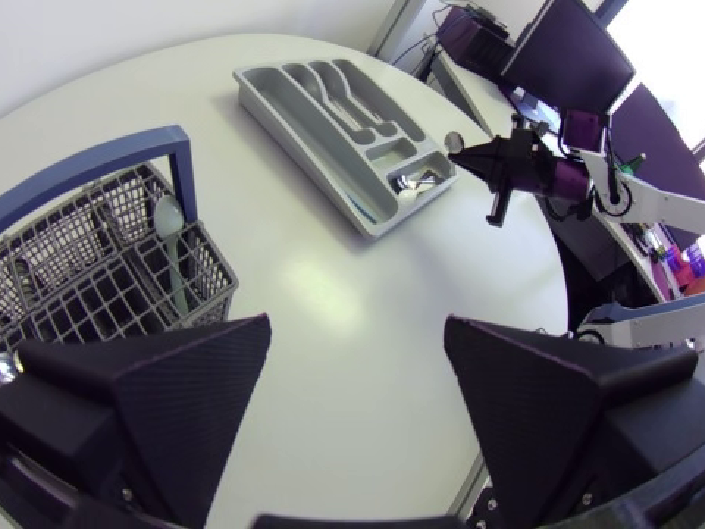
| the basket @ column 203, row 272 depth | 226 millimeters |
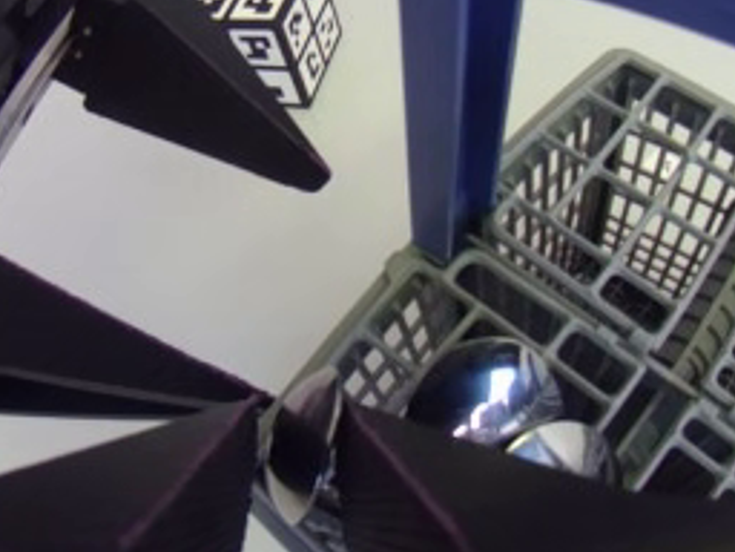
| the spot at column 544, row 61 depth | 319 millimeters |
